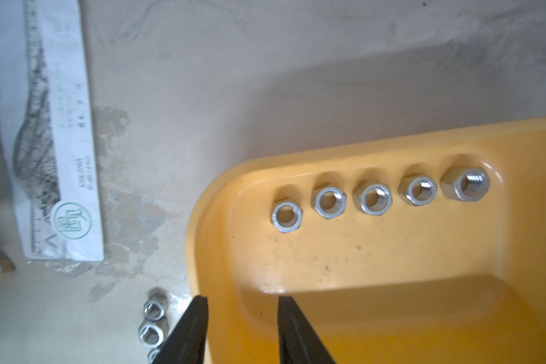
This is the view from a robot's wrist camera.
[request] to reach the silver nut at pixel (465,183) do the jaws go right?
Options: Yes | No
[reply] Yes
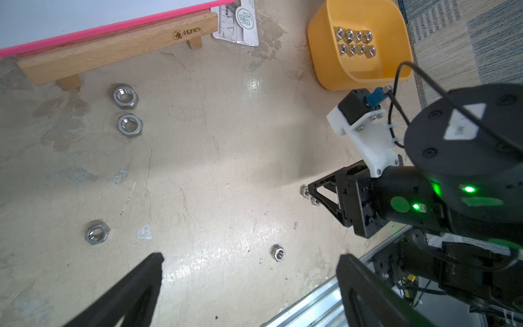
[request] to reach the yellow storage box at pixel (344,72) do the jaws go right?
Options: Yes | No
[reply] Yes
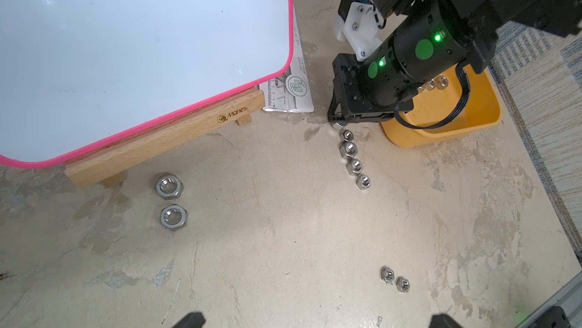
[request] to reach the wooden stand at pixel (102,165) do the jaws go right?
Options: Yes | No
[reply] No
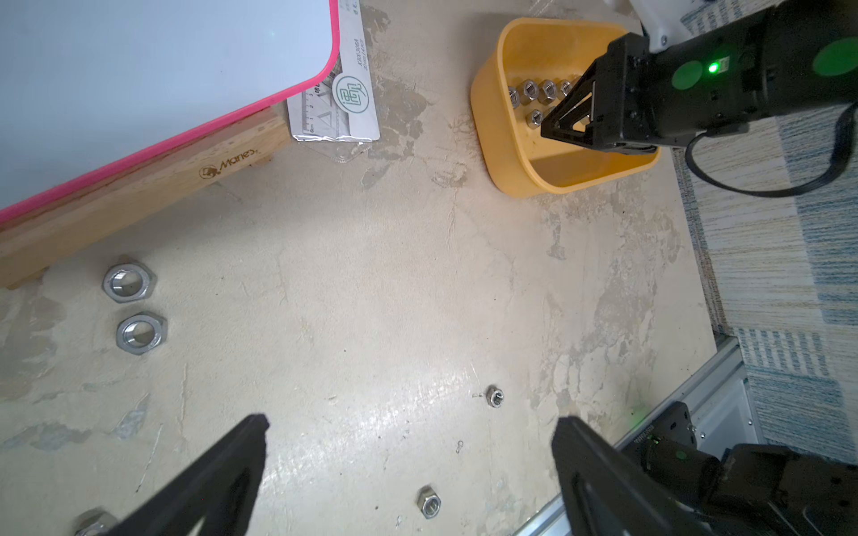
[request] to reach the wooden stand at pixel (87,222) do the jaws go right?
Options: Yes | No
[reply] No
